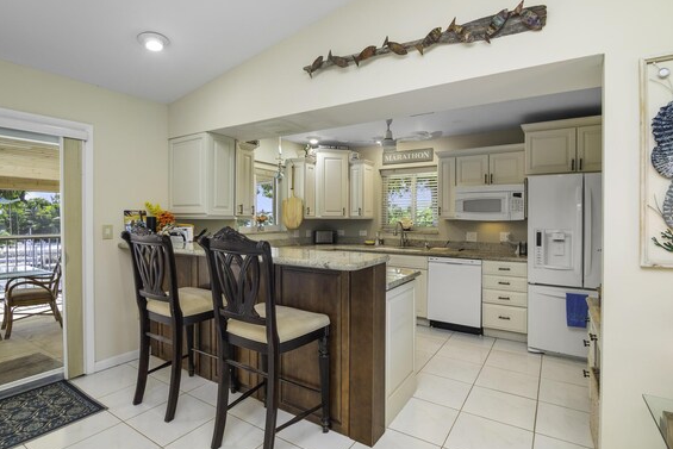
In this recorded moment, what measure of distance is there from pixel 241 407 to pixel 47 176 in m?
3.42

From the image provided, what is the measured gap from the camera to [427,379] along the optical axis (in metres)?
2.79

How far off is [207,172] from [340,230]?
2997 millimetres

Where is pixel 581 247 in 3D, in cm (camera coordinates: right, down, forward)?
(231, 21, 318)

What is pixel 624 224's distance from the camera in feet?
5.03

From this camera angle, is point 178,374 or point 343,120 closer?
point 178,374

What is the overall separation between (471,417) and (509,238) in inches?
105

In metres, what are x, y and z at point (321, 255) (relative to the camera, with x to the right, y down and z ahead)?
(-0.10, 0.19, 2.12)

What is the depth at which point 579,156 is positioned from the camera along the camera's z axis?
338cm

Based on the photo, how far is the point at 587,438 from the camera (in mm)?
2016

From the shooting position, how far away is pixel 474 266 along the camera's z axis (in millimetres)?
3825

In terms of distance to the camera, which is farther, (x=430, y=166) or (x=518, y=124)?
(x=430, y=166)

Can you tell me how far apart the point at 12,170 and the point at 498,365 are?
525 centimetres

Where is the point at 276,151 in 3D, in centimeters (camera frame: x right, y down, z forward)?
(-87, -106, 495)

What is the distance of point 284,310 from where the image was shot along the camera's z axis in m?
2.08

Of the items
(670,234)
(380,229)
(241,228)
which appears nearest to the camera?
(670,234)

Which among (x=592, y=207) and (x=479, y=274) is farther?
(x=479, y=274)

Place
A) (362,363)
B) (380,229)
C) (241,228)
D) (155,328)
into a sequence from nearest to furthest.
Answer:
(362,363), (155,328), (241,228), (380,229)

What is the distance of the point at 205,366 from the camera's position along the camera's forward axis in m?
2.86

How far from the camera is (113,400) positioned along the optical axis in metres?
2.46

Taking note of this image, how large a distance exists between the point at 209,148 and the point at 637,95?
3.02 metres

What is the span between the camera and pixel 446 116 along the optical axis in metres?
3.80

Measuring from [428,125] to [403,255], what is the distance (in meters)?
1.65
